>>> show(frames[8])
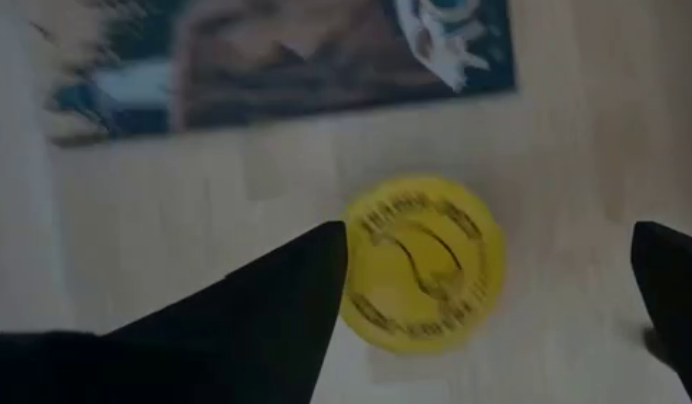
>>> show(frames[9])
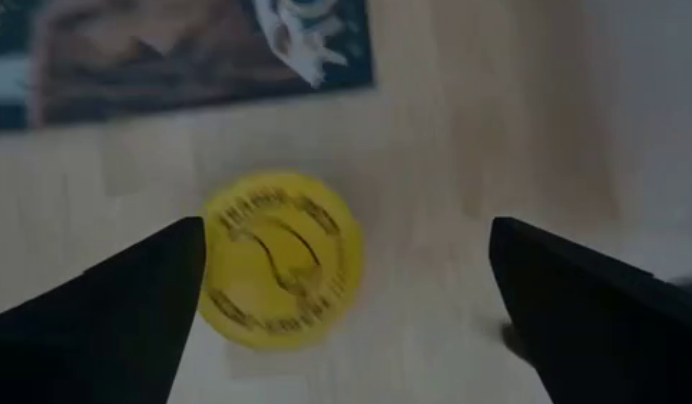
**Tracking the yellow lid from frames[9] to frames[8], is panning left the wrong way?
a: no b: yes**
b

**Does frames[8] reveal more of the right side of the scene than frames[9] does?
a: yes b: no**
b

